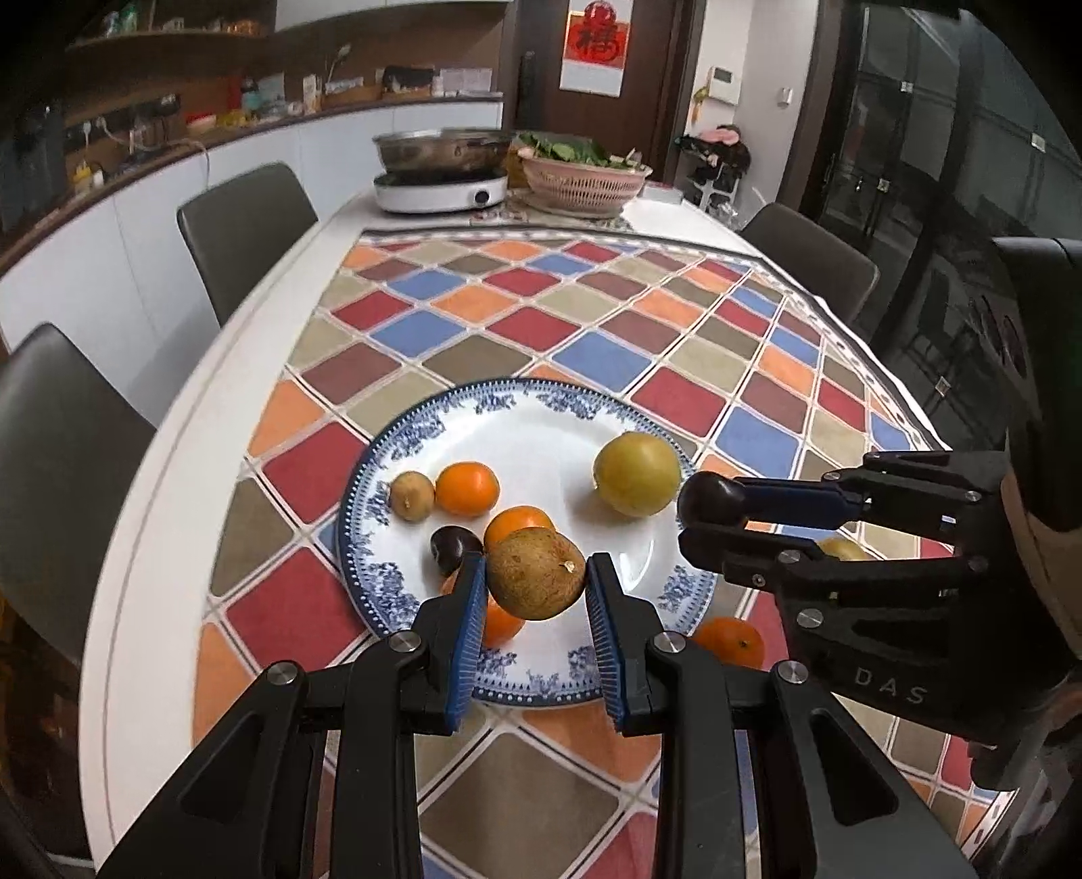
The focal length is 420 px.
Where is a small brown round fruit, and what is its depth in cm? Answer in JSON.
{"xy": [535, 568], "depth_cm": 10.3}
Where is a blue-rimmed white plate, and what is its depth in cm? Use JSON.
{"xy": [539, 431], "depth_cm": 27.8}
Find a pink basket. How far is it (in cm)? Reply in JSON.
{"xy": [569, 187], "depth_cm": 57.9}
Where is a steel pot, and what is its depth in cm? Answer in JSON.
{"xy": [448, 151], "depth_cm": 51.5}
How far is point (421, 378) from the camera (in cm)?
31.4
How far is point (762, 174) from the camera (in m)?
1.433
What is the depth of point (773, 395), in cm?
34.7
